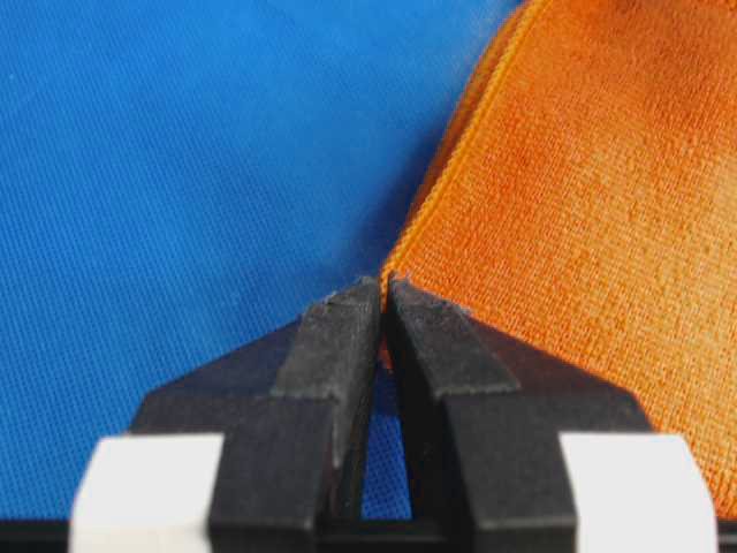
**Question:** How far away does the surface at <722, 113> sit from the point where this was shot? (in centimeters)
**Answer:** around 18.7 centimeters

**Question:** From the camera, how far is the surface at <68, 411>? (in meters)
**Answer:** around 0.167 meters

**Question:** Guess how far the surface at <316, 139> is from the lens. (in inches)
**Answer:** around 7.5 inches

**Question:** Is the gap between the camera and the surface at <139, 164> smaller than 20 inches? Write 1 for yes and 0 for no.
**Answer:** 1

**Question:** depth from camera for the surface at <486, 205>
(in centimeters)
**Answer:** around 18.2 centimeters

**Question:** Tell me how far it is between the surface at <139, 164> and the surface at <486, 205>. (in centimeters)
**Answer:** around 8.9 centimeters

